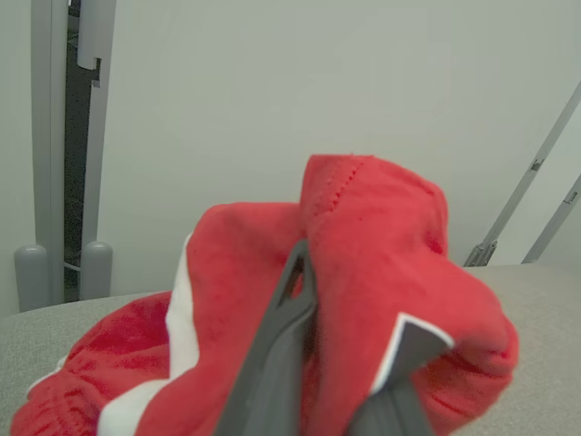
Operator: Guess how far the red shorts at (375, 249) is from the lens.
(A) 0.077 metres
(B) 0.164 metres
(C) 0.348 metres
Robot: (A) 0.077 metres
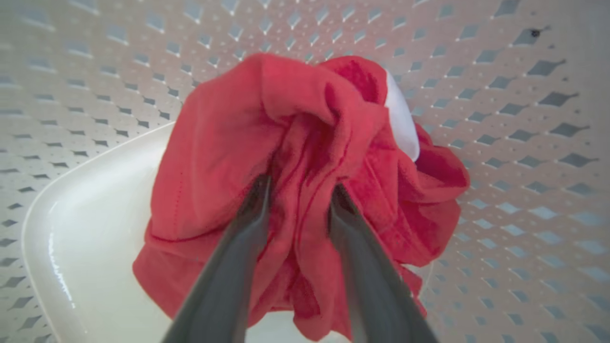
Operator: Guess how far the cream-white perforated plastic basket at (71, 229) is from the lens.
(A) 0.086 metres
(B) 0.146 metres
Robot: (B) 0.146 metres
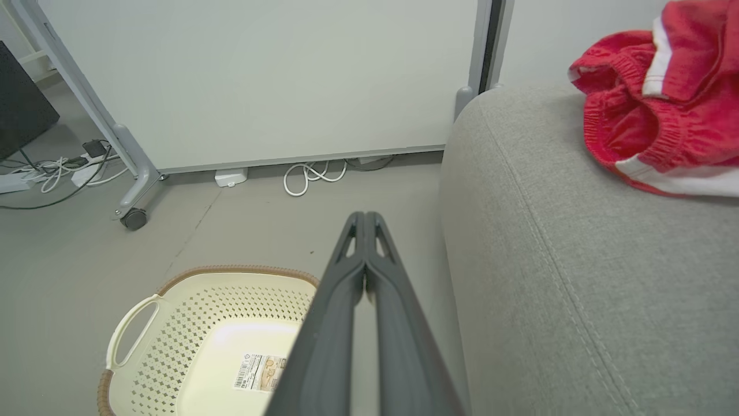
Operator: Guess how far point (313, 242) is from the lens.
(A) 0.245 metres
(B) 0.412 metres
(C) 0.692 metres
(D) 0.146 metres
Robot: (C) 0.692 metres
